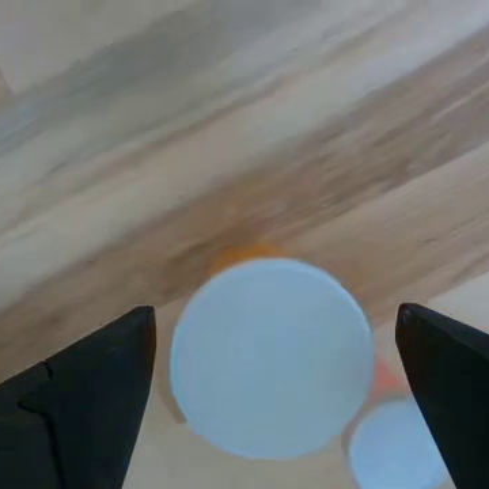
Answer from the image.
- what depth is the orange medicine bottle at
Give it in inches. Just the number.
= 3.7
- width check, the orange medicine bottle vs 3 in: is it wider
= no
